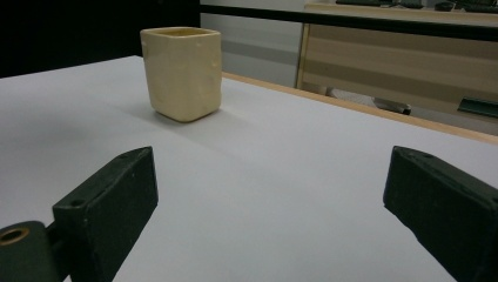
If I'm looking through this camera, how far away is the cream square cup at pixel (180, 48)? 28.7 centimetres
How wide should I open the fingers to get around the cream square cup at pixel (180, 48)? 9.8 centimetres
